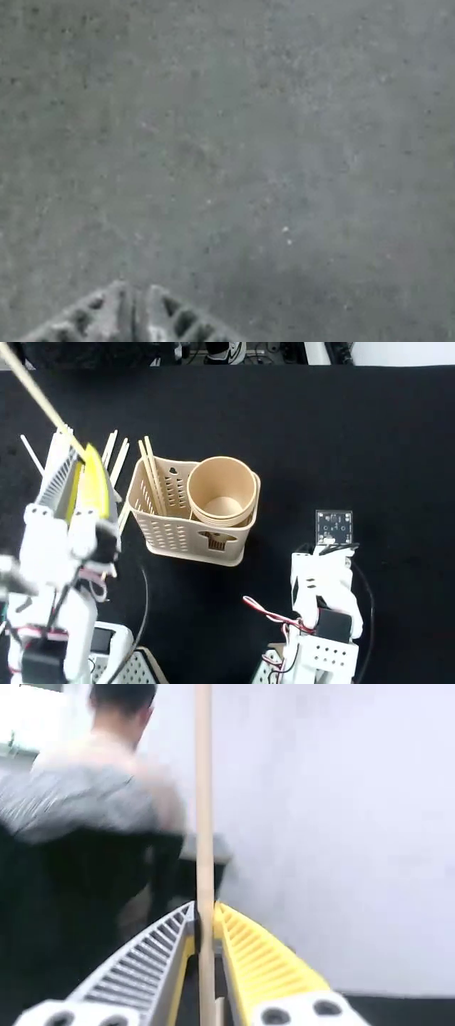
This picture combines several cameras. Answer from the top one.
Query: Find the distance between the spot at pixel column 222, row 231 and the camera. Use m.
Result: That's 0.172 metres.
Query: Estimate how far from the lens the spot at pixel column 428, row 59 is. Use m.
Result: The depth is 0.196 metres.
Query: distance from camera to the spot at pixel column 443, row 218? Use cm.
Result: Depth: 18.1 centimetres.
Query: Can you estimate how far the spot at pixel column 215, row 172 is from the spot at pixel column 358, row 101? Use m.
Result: Looks like 0.042 metres.
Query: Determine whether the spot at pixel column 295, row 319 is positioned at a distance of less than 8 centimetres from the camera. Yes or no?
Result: No.
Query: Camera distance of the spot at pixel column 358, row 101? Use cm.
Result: About 18.9 centimetres from the camera.
